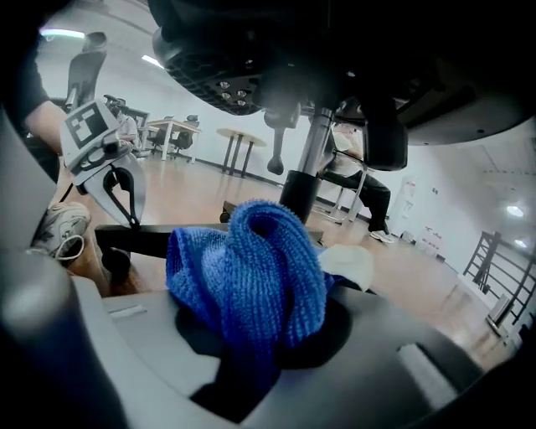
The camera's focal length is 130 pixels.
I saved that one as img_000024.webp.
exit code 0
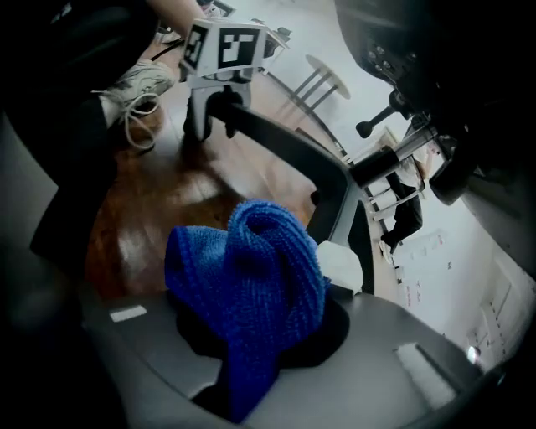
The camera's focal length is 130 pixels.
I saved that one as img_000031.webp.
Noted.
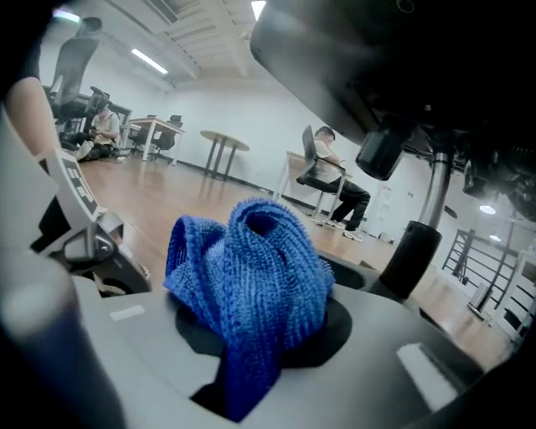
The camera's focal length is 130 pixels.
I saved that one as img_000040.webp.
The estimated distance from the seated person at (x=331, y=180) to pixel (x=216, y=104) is 3.09 m.
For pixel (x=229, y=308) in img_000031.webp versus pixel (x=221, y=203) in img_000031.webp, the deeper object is pixel (x=221, y=203) in img_000031.webp.
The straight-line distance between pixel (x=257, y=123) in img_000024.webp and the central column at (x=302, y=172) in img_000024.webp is 2.96 m.
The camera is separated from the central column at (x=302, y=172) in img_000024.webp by 0.15 m.
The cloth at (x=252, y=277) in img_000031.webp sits 0.06 m from the camera.
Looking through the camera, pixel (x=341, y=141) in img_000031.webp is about 2.02 m away.
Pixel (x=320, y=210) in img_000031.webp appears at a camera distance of 0.18 m.
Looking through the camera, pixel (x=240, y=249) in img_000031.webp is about 0.06 m away.
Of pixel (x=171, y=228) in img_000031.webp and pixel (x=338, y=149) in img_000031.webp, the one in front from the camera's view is pixel (x=171, y=228) in img_000031.webp.
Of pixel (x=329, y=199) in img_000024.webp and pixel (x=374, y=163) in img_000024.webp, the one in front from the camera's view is pixel (x=374, y=163) in img_000024.webp.
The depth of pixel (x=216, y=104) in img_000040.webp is 2.38 m.
